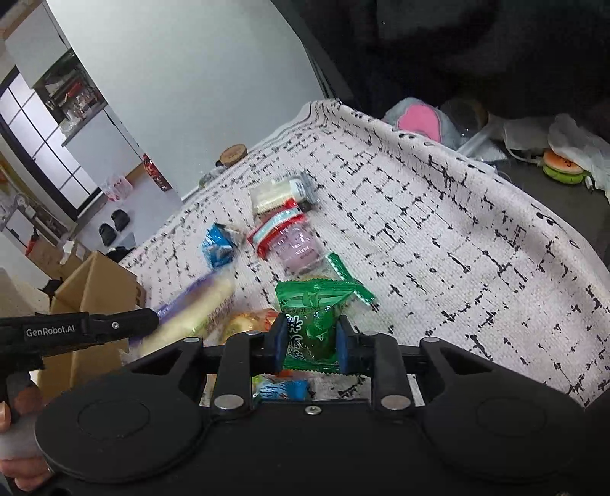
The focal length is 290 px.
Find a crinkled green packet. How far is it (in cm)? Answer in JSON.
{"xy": [313, 324], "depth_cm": 13.0}
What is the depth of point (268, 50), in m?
1.081
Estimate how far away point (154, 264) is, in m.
0.385
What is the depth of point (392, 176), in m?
0.282
